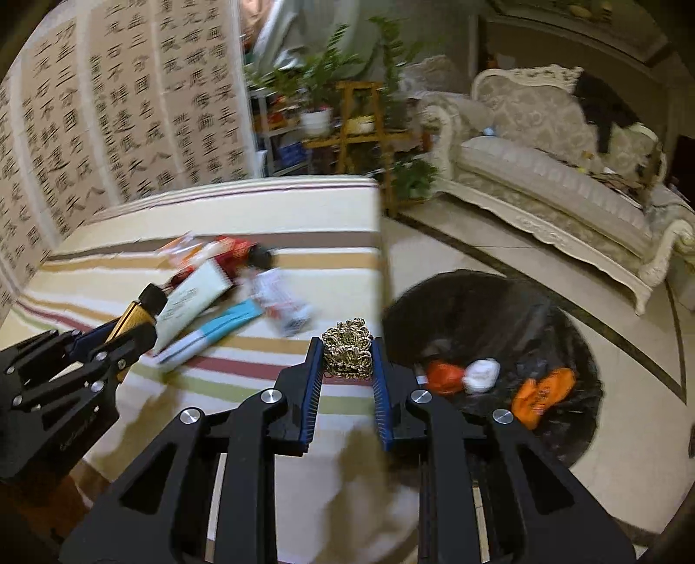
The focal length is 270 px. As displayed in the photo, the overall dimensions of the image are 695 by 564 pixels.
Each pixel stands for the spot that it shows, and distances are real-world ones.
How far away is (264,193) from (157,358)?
0.941 ft

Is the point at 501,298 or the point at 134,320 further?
the point at 501,298

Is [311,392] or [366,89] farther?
[366,89]

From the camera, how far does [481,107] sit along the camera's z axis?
1.421 metres

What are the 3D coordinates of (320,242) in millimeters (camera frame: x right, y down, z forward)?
(-28, -39, 270)

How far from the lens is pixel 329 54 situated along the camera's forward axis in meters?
0.907

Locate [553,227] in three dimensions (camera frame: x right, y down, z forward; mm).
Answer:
(1100, -288, 1105)

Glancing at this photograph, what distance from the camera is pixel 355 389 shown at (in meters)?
0.154

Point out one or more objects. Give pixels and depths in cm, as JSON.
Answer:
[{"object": "red bottle", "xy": [236, 253], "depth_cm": 23.6}, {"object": "blue-and-white packet", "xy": [213, 334], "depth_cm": 18.0}, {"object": "orange wrapper", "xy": [541, 390], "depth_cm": 23.5}, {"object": "pale green pouch", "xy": [190, 298], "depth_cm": 19.0}, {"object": "black bin bag", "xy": [491, 313], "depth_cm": 33.8}, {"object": "red-and-white wad", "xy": [460, 376], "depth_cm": 30.1}]

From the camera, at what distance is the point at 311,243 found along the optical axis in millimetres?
271

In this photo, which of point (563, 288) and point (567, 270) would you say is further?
point (567, 270)

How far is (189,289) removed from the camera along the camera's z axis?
193 millimetres

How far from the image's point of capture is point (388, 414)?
7.3 cm

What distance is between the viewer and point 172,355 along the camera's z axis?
6.40 inches

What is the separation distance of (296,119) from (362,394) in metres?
1.500

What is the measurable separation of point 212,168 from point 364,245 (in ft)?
3.251

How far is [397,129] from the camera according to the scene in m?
1.192

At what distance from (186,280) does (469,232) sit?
1.456m
